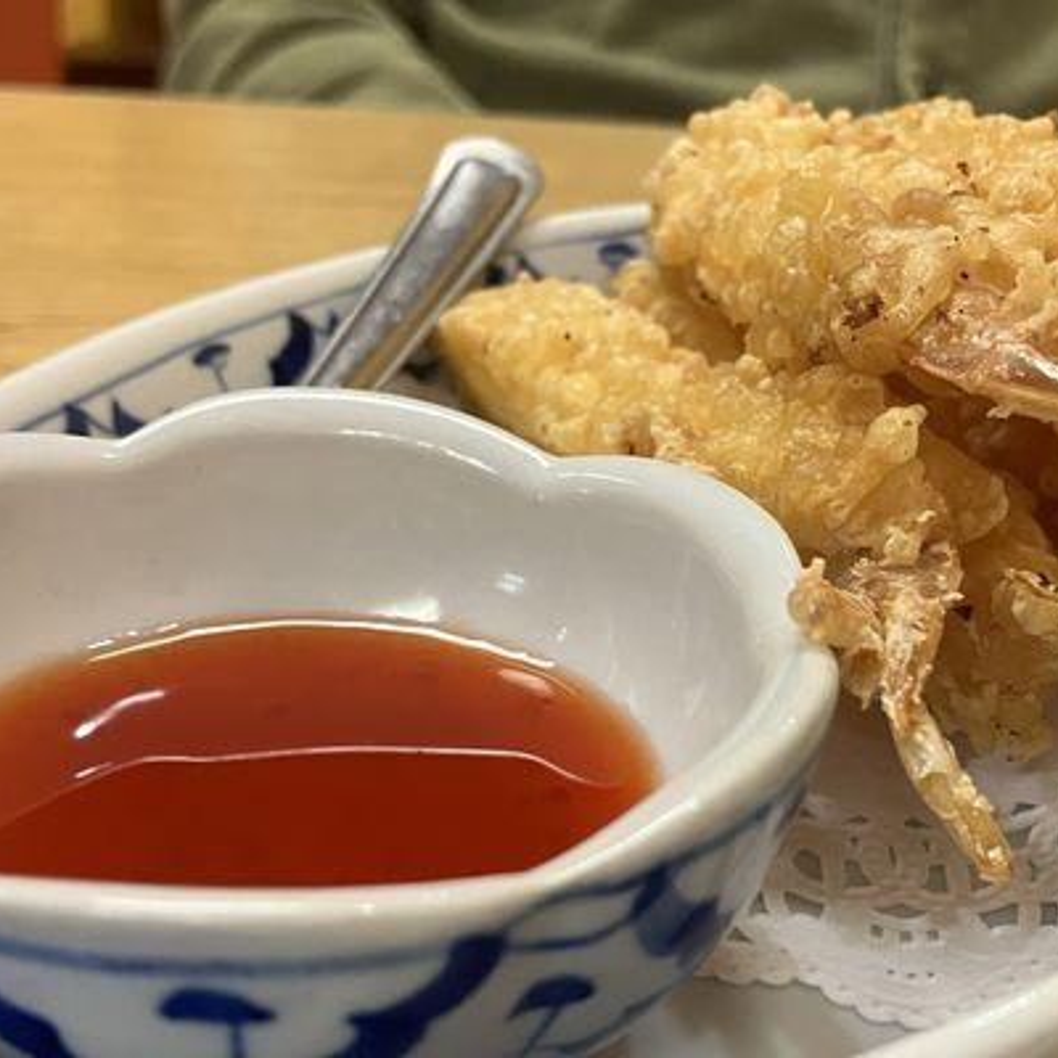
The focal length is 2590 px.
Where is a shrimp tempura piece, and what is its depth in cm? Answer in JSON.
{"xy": [771, 461], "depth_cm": 30.5}
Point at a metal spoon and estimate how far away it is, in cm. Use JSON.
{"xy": [432, 260], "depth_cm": 38.4}
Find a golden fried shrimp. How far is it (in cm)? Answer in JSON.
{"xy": [1006, 273], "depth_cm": 29.2}
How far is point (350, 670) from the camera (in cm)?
29.3
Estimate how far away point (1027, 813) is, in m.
0.30
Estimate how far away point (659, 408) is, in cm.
32.6
